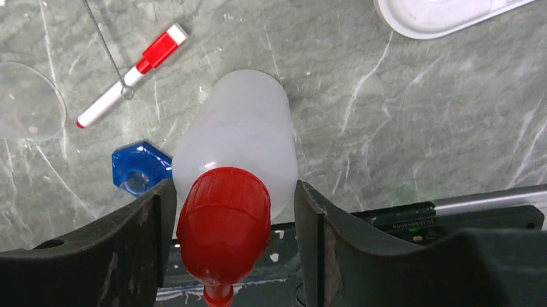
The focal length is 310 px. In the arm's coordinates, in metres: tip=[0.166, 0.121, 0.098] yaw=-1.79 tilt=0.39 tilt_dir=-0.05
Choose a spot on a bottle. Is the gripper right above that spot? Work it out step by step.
Bottle: pixel (233, 163)
Going straight down, the gripper lands at: (237, 189)
Gap right in the picture ≈ 0.000 m
Gap up in the picture ≈ 0.022 m
Picture right, in the arm's axes = (cos(yaw), sin(yaw)) = (cos(-1.79), sin(-1.79)) = (-0.217, -0.976)
Picture up, in the arm's axes = (-sin(yaw), cos(yaw)) = (0.976, -0.217)
Move = gap right × picture right + gap up × picture up = 0.000 × (-0.217, -0.976) + 0.022 × (0.976, -0.217) = (0.021, -0.005) m
Target = tip + move = (0.166, 0.121) + (0.021, -0.005) = (0.187, 0.116) m
Distance to move = √(0.021² + (-0.005)²) = 0.022 m
Lined up (within 0.02 m)? 0.022 ≥ 0.02, so no
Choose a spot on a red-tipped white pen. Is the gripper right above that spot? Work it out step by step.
Red-tipped white pen: pixel (172, 37)
Going straight down, the gripper lands at: (237, 189)
Gap right in the picture ≈ -0.048 m
Gap up in the picture ≈ 0.058 m
Picture right, in the arm's axes = (cos(yaw), sin(yaw)) = (cos(-1.79), sin(-1.79)) = (-0.217, -0.976)
Picture up, in the arm's axes = (-sin(yaw), cos(yaw)) = (0.976, -0.217)
Move = gap right × picture right + gap up × picture up = -0.048 × (-0.217, -0.976) + 0.058 × (0.976, -0.217) = (0.067, 0.034) m
Target = tip + move = (0.166, 0.121) + (0.067, 0.034) = (0.233, 0.155) m
Distance to move = √(0.067² + 0.034²) = 0.075 m
Lined up (within 0.02 m)? 0.075 ≥ 0.02, so no
